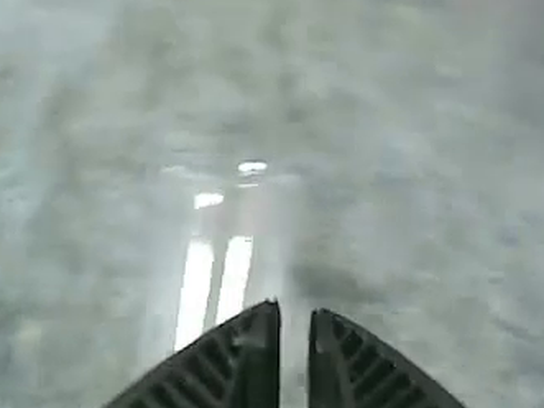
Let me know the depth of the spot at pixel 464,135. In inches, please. 9.0
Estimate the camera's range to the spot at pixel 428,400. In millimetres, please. 106
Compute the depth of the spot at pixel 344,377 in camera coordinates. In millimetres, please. 114
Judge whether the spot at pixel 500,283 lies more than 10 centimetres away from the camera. yep
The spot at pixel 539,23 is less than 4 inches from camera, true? nope
